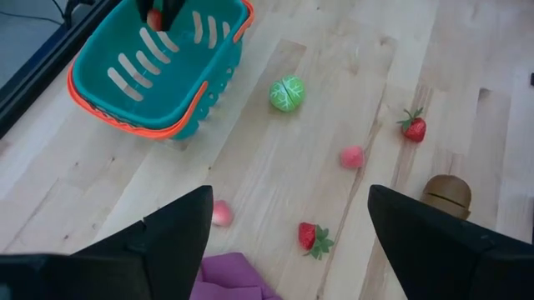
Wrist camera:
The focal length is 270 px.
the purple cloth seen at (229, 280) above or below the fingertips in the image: below
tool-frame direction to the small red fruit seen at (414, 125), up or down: down
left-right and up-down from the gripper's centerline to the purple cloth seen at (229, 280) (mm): 56 left, 186 down
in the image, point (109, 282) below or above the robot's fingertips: below
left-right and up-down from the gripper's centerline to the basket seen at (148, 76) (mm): 201 left, 24 up
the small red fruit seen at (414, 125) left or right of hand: right
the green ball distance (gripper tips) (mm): 285
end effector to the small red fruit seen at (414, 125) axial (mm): 268
